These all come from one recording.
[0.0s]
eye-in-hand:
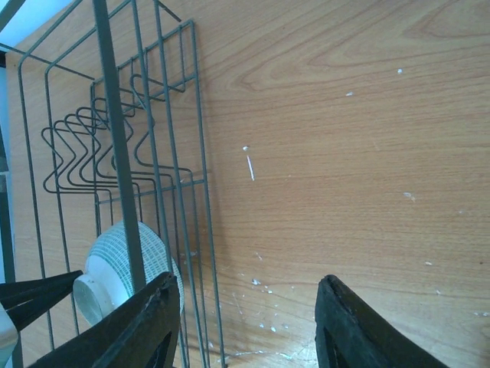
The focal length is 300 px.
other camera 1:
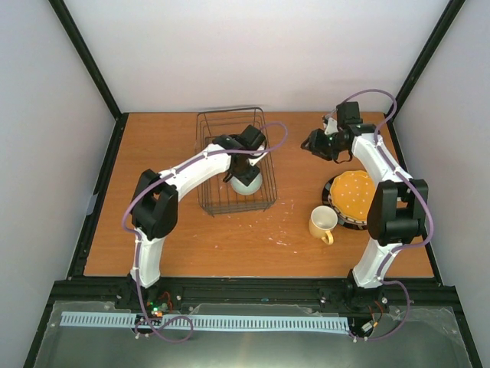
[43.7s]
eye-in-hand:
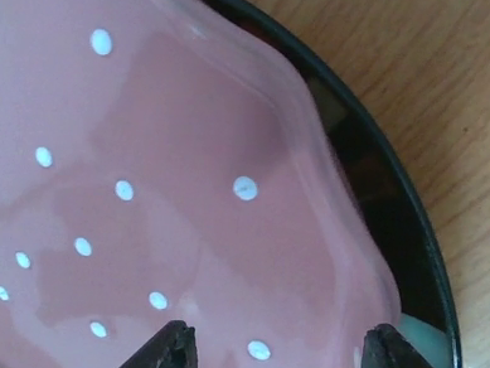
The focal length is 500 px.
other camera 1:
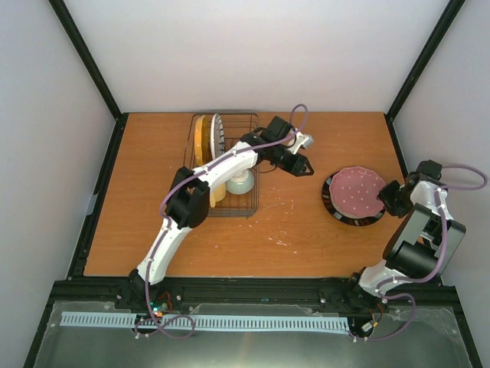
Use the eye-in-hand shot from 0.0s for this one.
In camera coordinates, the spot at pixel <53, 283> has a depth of 10.2 in.
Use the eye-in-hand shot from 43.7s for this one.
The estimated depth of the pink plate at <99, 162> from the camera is 5.5 in.
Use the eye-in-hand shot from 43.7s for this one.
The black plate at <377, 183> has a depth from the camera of 4.4 in.
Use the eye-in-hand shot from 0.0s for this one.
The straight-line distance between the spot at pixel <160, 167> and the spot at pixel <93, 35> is 9.6 in.
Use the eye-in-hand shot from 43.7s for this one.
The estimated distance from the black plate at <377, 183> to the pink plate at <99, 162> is 3.0 in.
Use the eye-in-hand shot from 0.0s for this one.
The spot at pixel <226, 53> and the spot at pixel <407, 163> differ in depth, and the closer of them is the spot at pixel <407, 163>.
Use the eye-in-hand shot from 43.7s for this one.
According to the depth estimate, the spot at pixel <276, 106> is 4.2 in from the camera.
